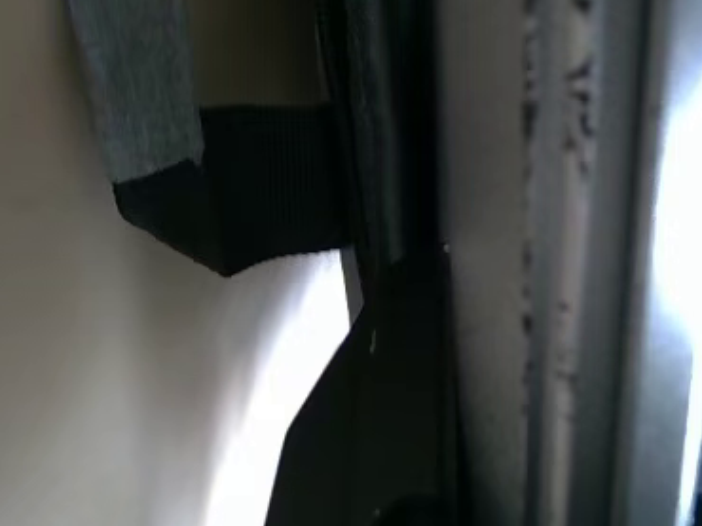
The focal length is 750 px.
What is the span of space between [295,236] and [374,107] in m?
0.023

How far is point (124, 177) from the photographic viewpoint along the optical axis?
99mm

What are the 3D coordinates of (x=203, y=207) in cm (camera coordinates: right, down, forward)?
(-1.8, -0.7, 9.8)

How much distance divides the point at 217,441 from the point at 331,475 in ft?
0.286

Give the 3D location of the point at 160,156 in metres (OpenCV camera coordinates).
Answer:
(-0.023, -0.013, 0.095)

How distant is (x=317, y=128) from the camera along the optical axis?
10.0cm

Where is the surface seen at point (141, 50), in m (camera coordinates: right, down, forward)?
(-0.026, -0.026, 0.093)

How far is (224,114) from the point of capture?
9.7cm

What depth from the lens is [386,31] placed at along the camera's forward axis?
89 millimetres

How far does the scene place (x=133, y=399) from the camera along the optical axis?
118 millimetres

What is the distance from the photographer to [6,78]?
83 millimetres

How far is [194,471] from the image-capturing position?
140 mm

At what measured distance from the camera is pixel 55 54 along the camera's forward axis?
0.089 m

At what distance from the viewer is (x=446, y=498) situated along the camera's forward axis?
62 millimetres
